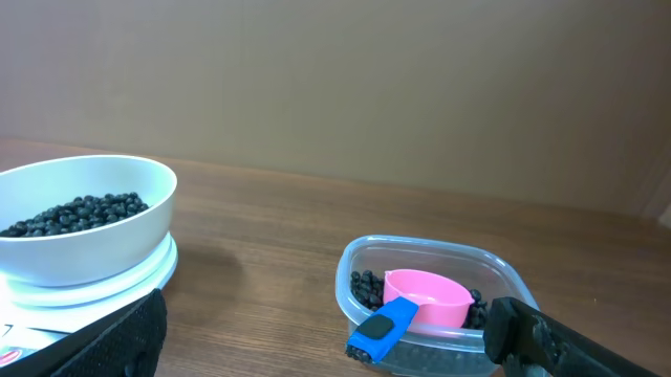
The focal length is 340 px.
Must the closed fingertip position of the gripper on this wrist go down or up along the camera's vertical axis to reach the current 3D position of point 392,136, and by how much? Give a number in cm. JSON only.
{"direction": "up", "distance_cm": 12.6}

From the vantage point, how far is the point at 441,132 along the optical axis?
591 mm

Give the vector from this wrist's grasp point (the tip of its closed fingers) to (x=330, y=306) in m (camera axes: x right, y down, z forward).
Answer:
(-0.001, 0.087, 0.254)

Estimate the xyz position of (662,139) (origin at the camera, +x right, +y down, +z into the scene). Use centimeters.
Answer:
(55.1, -8.0, 56.3)

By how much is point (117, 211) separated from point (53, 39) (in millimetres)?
443

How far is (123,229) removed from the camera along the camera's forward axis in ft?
0.889

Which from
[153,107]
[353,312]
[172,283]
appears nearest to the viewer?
[353,312]

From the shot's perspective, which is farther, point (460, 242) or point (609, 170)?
point (609, 170)

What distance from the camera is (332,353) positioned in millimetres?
298

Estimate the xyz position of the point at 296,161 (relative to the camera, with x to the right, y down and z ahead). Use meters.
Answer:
(-0.067, -0.049, 0.639)

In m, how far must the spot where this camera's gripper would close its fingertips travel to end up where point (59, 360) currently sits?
0.060

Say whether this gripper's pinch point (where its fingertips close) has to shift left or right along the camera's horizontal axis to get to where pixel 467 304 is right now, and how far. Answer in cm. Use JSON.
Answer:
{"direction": "right", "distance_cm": 10.8}

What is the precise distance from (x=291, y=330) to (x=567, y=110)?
0.555 meters

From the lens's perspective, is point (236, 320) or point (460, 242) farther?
point (460, 242)

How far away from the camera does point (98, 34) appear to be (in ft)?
1.883

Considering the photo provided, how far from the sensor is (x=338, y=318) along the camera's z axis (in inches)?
13.18

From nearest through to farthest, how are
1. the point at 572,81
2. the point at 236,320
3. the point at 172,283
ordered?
the point at 236,320
the point at 172,283
the point at 572,81

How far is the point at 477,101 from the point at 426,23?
0.498 feet

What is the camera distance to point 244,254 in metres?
0.409

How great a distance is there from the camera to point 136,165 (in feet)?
1.250

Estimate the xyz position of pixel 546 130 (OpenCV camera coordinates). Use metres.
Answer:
(0.365, -0.098, 0.573)

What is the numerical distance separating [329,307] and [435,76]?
40.6cm

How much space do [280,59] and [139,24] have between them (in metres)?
0.242

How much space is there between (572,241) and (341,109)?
421 mm

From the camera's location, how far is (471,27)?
0.519 m

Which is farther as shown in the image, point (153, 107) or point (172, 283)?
point (153, 107)

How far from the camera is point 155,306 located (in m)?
0.090
